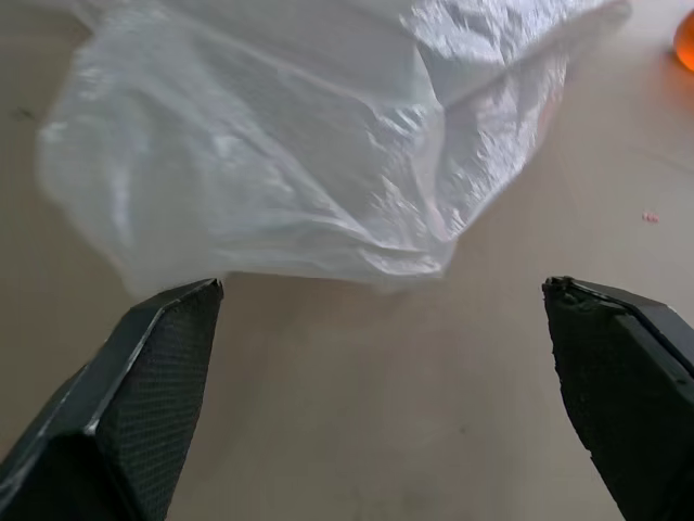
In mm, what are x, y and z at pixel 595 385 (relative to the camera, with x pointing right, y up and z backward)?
(45, -22, -76)

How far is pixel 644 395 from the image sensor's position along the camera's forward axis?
0.064m

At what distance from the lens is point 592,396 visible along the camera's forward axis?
0.252 ft

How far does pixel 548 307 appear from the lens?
98mm

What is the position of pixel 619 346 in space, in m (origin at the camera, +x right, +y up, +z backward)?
(0.046, -0.014, -0.070)

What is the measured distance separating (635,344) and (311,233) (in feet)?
0.201

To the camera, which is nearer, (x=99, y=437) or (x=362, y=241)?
(x=99, y=437)

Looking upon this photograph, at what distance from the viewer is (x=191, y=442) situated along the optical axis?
80mm

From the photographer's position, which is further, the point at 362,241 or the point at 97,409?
the point at 362,241

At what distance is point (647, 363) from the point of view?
6.3 centimetres

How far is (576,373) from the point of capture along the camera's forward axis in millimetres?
83

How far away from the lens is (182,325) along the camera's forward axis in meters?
0.078

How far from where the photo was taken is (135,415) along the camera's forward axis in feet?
0.199

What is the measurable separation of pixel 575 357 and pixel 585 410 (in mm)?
10

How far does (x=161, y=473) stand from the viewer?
0.217ft

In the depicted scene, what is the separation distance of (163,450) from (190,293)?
0.028 meters

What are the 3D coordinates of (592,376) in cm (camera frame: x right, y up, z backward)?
(4.5, -2.1, -7.7)

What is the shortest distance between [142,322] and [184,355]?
1.3cm
